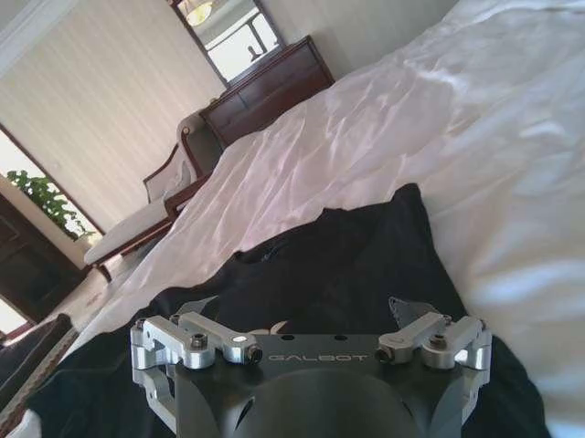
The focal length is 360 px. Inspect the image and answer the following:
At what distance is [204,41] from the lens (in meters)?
3.322

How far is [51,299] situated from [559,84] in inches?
201.25

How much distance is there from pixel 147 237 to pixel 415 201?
3594 millimetres

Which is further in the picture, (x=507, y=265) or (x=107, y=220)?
(x=107, y=220)

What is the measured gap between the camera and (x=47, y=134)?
3.860 meters

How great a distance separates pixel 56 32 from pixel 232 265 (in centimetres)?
401.9

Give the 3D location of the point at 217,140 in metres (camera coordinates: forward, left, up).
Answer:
(3.602, 0.719, 0.820)

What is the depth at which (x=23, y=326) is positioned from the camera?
13.068 ft

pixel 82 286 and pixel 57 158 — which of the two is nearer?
pixel 57 158

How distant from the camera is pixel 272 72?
2.998 metres

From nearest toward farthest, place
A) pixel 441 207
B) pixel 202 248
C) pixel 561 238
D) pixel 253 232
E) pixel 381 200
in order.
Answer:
pixel 561 238
pixel 441 207
pixel 381 200
pixel 253 232
pixel 202 248

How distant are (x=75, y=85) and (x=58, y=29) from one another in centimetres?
49.9

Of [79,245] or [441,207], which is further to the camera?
[79,245]

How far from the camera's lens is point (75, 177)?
160.20 inches

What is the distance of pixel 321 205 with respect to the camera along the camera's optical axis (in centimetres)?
57.5

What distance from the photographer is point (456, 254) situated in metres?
0.340

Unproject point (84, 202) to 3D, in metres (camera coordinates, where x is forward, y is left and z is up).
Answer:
(4.205, 2.409, 0.240)

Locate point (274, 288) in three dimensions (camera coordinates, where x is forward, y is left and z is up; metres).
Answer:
(0.437, 0.017, -0.081)

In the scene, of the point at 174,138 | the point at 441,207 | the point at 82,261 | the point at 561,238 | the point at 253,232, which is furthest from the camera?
the point at 82,261

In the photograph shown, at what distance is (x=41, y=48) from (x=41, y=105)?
22.12 inches

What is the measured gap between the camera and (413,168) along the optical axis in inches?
20.15

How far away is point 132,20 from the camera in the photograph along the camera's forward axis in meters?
3.309

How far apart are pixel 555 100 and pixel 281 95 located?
283.5 centimetres
